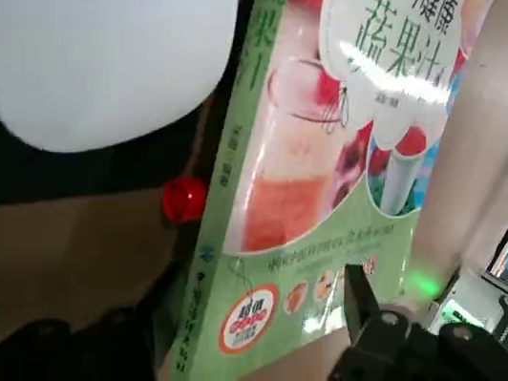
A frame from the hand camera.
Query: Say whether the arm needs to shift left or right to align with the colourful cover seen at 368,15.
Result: Right.
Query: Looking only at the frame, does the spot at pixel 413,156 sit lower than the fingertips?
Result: No.
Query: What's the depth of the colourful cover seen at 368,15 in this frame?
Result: 140 mm.
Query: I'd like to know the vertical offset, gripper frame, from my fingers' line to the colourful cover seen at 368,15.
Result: 105 mm up.
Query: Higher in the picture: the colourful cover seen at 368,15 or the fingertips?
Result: The colourful cover seen at 368,15.
